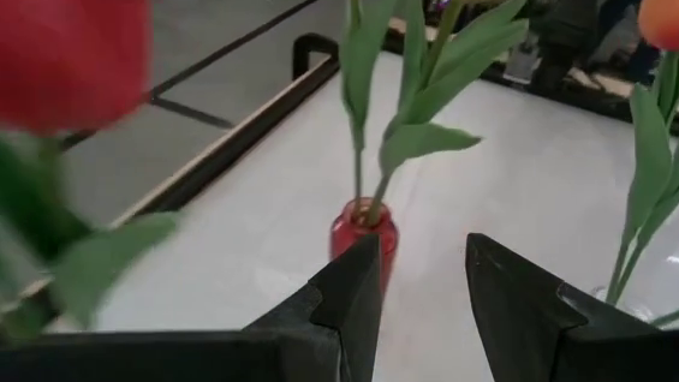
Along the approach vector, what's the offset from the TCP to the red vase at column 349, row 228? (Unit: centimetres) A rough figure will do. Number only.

15

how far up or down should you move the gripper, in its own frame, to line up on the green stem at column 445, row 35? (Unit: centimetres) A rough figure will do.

up: 6

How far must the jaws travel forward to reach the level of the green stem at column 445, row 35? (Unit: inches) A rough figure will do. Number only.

4

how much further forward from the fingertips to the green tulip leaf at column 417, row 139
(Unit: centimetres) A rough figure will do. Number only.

10

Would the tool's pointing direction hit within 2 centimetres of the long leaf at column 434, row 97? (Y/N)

N.

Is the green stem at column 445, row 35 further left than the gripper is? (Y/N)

N.

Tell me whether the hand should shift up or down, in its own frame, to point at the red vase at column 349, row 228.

down

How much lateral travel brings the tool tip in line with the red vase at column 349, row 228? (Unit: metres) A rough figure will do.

left: 0.04

